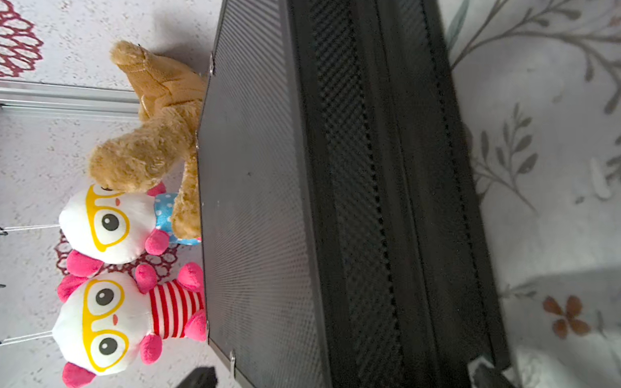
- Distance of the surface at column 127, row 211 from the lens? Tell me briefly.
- The depth is 20.0 inches.
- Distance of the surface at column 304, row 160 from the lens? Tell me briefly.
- The depth is 3.7 inches.
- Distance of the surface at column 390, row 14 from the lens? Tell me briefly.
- The depth is 4.5 inches.
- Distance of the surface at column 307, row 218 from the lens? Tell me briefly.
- The depth is 3.7 inches.
